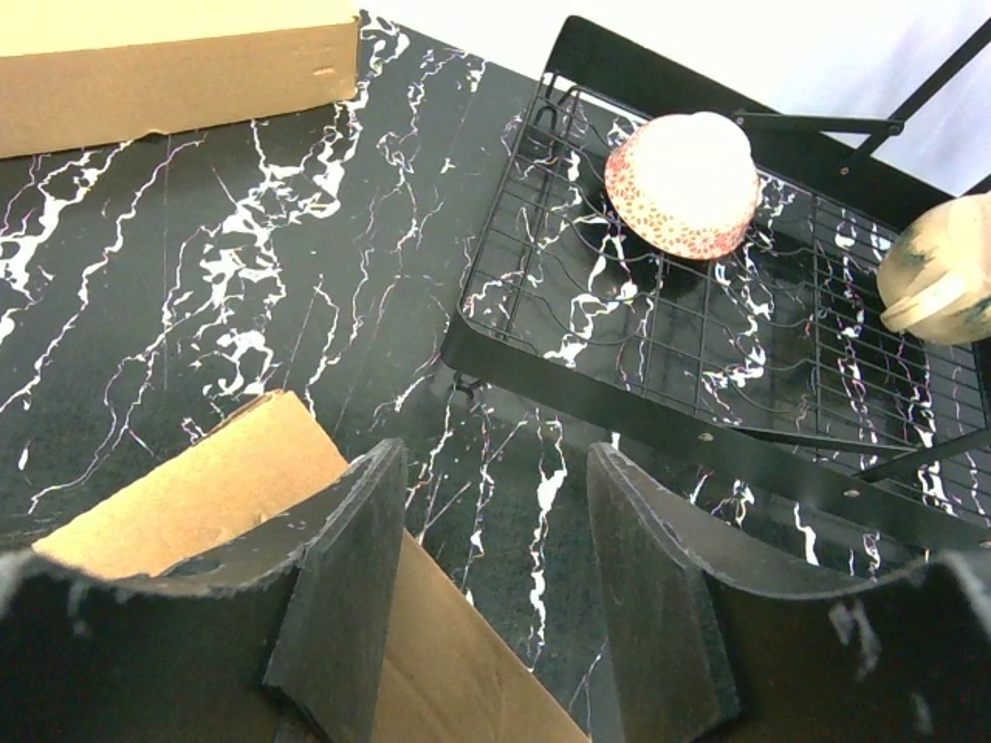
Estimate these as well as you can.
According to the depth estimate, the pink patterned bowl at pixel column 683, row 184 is 40.5 centimeters from the camera.
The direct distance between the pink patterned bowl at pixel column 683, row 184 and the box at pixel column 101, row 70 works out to 35.5 centimeters.
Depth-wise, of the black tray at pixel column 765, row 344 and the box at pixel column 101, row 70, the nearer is the box.
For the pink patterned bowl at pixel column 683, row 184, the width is 10.2 centimeters.
